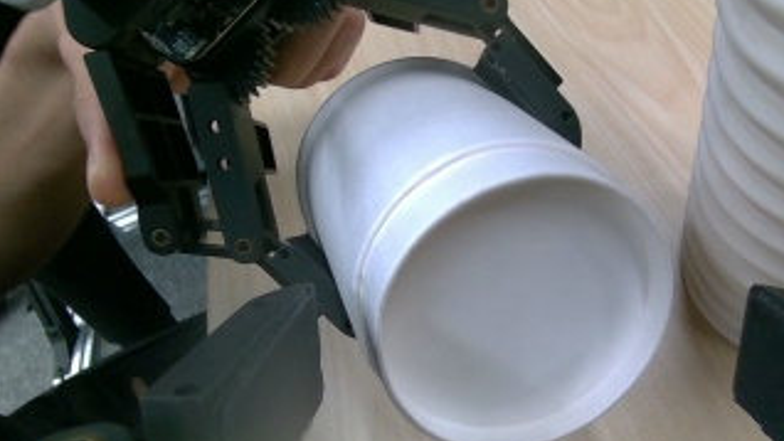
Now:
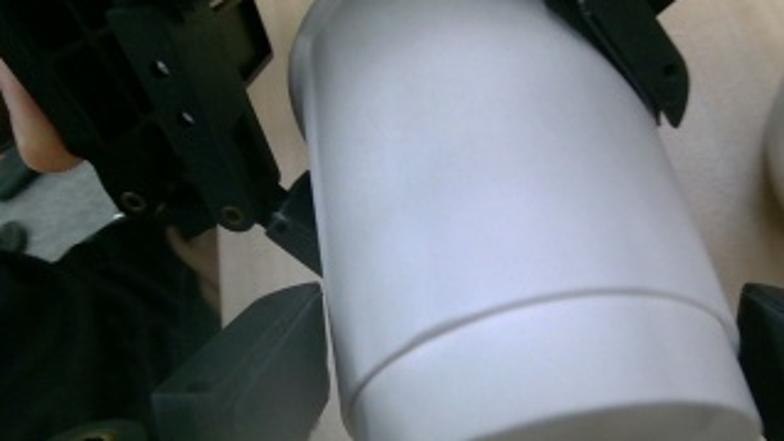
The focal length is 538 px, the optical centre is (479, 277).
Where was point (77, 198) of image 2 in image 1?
[12, 365]
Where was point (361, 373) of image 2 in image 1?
moved
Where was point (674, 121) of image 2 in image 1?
moved
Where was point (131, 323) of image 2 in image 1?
out of view
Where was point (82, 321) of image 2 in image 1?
out of view
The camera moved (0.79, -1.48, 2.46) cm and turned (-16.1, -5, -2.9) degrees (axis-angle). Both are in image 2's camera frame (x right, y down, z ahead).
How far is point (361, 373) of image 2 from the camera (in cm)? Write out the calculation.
Same point in image 1: it moved, so can't triangulate
Depth: about 7.8 cm
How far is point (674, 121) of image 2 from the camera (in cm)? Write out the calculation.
Same point in image 1: it moved, so can't triangulate
Depth: about 10.6 cm
